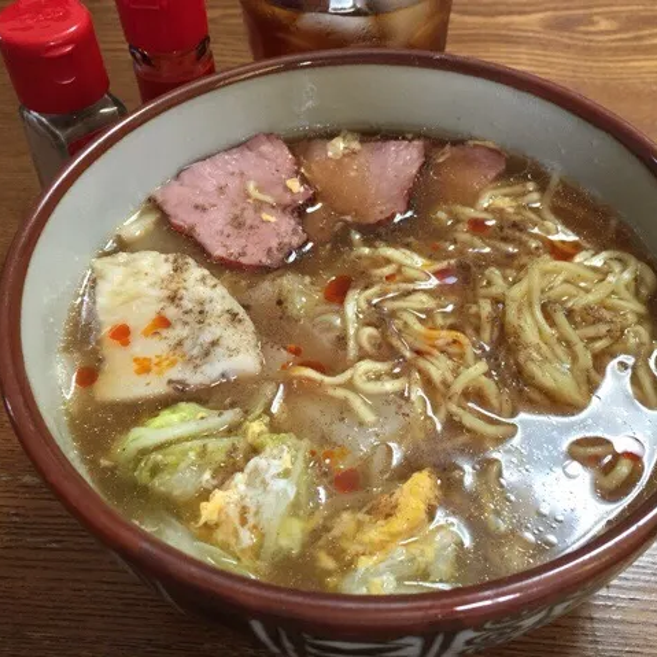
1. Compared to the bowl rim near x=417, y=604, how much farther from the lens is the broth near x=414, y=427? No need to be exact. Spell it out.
eight centimetres
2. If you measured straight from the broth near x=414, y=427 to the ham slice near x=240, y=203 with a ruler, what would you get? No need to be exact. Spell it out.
ten centimetres
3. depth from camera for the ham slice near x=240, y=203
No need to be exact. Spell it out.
forty-one centimetres
